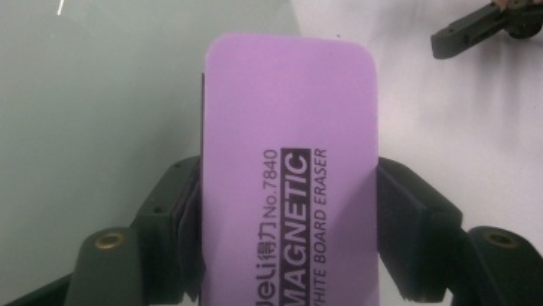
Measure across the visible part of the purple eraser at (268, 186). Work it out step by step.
Real size ≈ 4.2 cm
Opposite edges: (202, 186), (374, 186)
Size in the image = 374 − 202 = 172 px
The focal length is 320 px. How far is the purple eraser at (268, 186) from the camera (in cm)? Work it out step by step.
Depth = focal length × real size / size in the image = 320 × 4.2 / 172 = 7.8 cm
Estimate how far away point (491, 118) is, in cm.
25.3
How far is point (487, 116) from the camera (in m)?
0.25
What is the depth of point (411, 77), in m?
0.27
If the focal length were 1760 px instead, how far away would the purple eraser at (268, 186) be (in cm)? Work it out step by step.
Depth = focal length × real size / size in the image = 1760 × 4.2 / 172 = 43.0 cm
